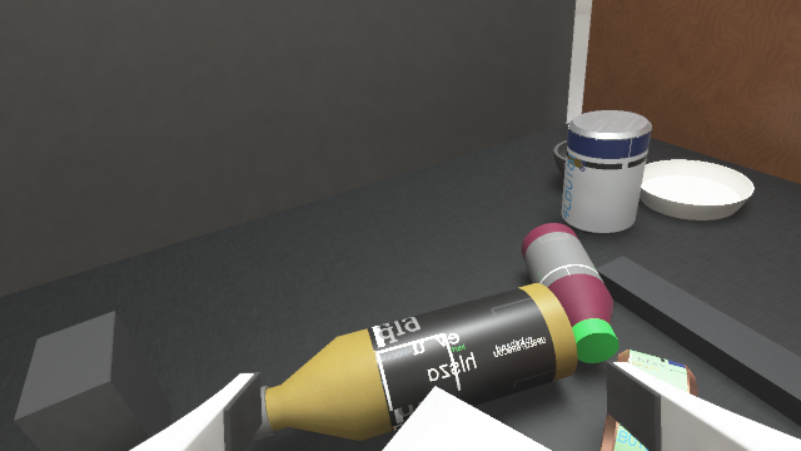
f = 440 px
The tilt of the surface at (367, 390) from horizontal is 49 degrees.
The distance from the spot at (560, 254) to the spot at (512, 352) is 4.5 inches.
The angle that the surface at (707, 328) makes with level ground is 0 degrees.
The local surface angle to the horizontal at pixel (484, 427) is 0 degrees.
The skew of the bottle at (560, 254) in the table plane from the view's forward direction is 6 degrees.
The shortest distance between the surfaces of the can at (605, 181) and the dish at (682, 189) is 0.7 inches.
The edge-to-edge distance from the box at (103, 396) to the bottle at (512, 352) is 2.2 inches.
